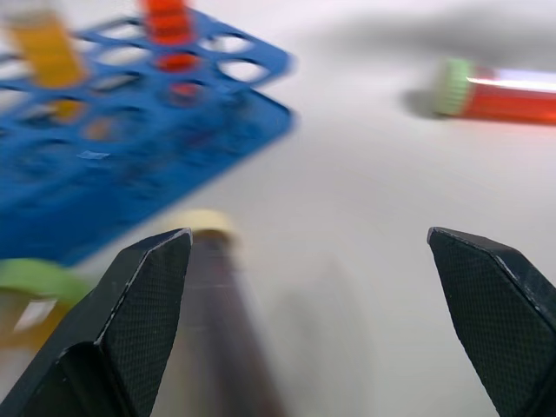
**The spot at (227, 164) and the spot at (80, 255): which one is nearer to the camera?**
I'd say the spot at (80, 255).

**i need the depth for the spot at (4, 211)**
Its depth is about 127 millimetres.

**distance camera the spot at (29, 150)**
About 150 millimetres.

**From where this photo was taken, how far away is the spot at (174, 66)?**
Around 197 millimetres.

